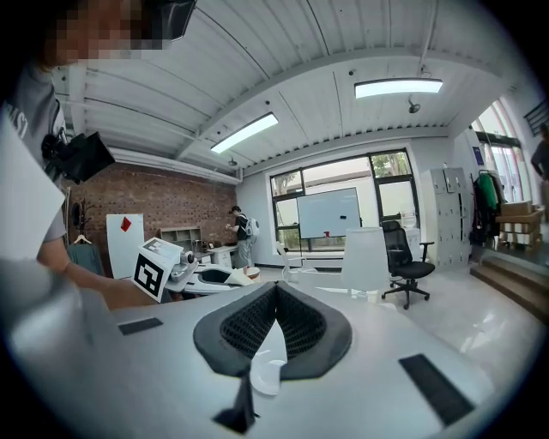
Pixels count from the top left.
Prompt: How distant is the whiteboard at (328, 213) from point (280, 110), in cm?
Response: approx 200.4 cm

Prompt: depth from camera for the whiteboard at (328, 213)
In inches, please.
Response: 95.3 in.

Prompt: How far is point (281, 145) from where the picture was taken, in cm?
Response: I'd estimate 267.7 cm.

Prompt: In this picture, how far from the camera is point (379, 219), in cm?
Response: About 245.4 cm from the camera.

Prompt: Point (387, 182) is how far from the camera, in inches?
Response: About 92.3 in from the camera.

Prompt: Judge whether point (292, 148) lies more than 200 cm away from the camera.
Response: yes

